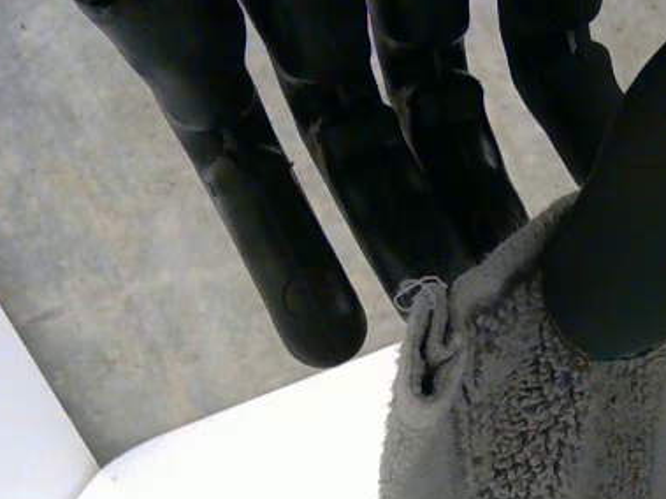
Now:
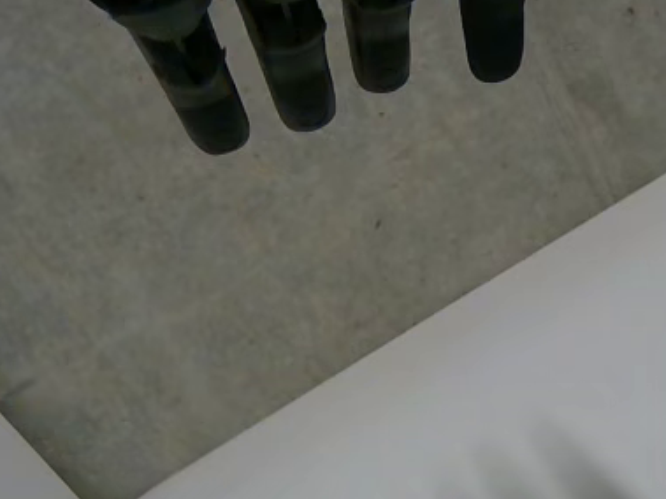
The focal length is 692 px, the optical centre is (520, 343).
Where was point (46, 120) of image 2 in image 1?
[122, 60]
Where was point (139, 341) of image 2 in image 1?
[169, 292]
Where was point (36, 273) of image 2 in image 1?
[81, 207]
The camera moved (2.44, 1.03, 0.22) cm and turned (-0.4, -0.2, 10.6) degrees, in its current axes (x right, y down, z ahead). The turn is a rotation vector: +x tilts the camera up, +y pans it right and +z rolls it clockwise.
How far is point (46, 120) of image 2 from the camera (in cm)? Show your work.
Same point in image 1: (122, 60)
Lens distortion: small
Without the rotation = (122, 60) rotated by (0.4, 0.2, -10.6) degrees = (79, 133)
Shift in x = 79 - 46 = 33 px
Pixels from centre = 79 - 520 = -441 px
Depth = (focal length * move right - pixels from centre * move ahead) / shift = (692 * 2.44 - (-441) * 0.22) / 33 = (1688.48 - (-97.02)) / 33 = 1785.5 / 33 = 54.1 cm
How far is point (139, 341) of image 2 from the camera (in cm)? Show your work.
Same point in image 1: (169, 292)
Lens distortion: small
Without the rotation = (169, 292) rotated by (0.4, 0.2, -10.6) degrees = (168, 352)
Shift in x = 168 - 139 = 29 px
Pixels from centre = 168 - 520 = -352 px
Depth = (focal length * move right - pixels from centre * move ahead) / shift = (692 * 2.44 - (-352) * 0.22) / 29 = (1688.48 - (-77.44)) / 29 = 1765.92 / 29 = 60.9 cm
